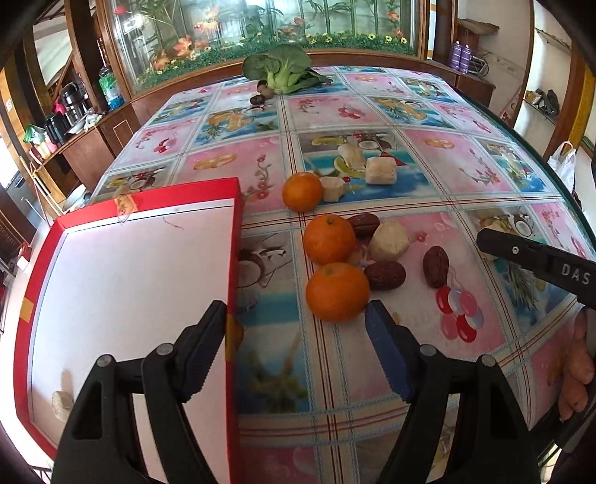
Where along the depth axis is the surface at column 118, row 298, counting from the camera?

141 mm.

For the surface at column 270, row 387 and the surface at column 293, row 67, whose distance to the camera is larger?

The surface at column 293, row 67.

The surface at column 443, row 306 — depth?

127 mm.

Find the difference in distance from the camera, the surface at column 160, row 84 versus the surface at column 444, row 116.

583 mm.

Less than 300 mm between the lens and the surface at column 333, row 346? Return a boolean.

True

